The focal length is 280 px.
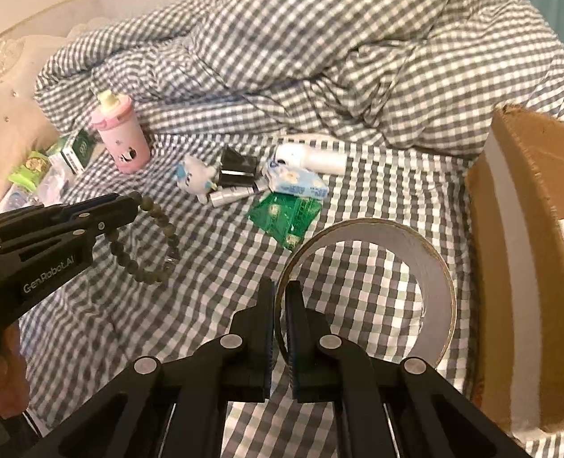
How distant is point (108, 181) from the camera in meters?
0.462

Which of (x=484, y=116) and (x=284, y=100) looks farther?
(x=284, y=100)

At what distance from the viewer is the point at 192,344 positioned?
24.4 centimetres

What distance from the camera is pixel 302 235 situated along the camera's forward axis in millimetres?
317

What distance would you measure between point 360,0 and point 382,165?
0.802ft

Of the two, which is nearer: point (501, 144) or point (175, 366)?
point (175, 366)

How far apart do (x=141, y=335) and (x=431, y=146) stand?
44.5 cm

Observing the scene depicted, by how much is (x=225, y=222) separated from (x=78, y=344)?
0.246 m

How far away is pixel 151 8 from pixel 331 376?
1743 mm

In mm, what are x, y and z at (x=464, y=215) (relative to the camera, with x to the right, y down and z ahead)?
(231, -14, 296)

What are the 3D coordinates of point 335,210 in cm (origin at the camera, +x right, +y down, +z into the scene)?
(6.6, -2.2, 33.6)

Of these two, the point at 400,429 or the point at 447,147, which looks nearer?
the point at 400,429

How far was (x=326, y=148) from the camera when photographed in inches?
16.21

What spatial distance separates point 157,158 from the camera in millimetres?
490

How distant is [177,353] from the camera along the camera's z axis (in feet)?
0.789

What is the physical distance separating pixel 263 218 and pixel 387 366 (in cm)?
27.3

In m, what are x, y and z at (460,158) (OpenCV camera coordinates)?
(0.266, -0.101, 0.337)

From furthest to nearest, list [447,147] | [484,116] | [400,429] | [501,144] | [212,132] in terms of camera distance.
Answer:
[212,132] → [447,147] → [484,116] → [501,144] → [400,429]

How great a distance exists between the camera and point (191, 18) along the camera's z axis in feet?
1.474

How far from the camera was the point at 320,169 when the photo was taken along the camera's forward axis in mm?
366

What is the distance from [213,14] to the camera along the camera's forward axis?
32.3 cm

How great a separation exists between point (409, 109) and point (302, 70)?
0.173m

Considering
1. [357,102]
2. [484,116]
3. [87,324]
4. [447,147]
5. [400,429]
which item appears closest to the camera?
[400,429]
